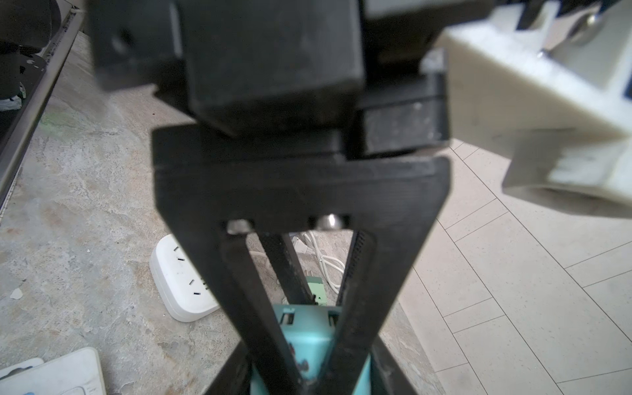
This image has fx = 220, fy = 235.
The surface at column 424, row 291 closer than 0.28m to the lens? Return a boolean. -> False
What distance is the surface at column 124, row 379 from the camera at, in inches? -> Around 7.7in.
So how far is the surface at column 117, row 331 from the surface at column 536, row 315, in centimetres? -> Around 71.5cm.
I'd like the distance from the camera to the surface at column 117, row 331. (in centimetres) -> Around 21.0cm.
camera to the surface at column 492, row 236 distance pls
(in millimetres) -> Around 530mm.
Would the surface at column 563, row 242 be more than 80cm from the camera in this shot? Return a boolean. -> False
